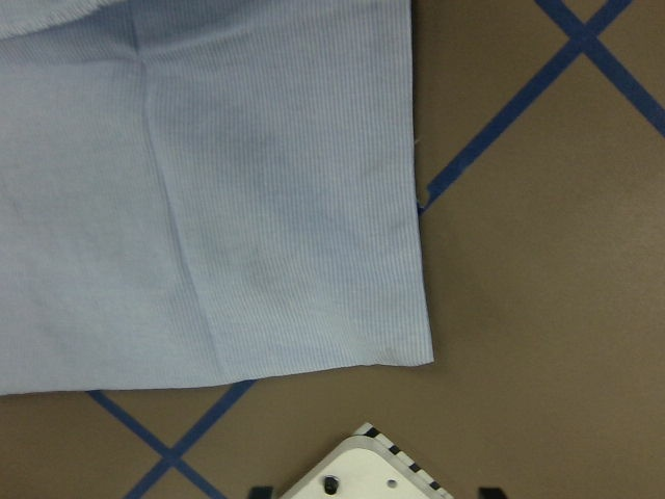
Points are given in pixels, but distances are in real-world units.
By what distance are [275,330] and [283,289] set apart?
0.029 metres

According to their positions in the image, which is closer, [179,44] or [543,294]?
[179,44]

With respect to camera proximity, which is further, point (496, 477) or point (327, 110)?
point (496, 477)

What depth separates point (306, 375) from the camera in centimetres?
32.5

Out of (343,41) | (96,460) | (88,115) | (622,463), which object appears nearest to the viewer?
(343,41)

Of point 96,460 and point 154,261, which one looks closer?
point 154,261

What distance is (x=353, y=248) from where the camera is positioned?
285 mm

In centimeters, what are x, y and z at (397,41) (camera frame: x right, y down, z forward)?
(3.4, -11.2, 25.9)

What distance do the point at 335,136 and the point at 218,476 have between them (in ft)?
0.835

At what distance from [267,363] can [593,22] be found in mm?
274

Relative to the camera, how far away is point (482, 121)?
0.279 metres

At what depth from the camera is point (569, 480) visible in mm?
318

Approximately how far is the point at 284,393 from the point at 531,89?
24.5 cm

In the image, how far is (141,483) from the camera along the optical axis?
357 mm

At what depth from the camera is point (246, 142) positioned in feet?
0.914

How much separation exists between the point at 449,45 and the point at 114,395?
321 mm

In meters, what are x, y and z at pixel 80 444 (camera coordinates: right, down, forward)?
(-0.190, 0.147, 0.359)

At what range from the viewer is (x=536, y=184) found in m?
0.281

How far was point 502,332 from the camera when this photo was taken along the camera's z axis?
30.1 cm

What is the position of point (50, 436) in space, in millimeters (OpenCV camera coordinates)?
(-213, 142, 360)

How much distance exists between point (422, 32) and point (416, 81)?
2.6cm

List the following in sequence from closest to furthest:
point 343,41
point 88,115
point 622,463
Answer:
point 343,41 < point 88,115 < point 622,463

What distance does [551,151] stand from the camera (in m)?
0.276
